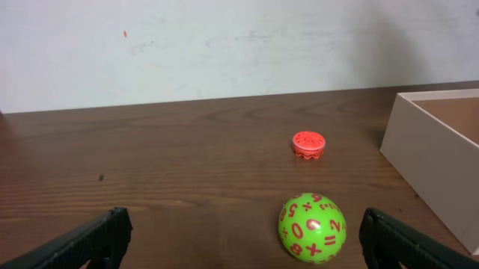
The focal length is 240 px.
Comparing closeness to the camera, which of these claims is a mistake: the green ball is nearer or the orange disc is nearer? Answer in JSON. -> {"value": "the orange disc is nearer"}
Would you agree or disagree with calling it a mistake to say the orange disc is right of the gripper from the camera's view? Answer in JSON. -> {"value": "disagree"}
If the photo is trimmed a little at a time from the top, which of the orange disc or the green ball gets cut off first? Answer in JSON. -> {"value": "the orange disc"}
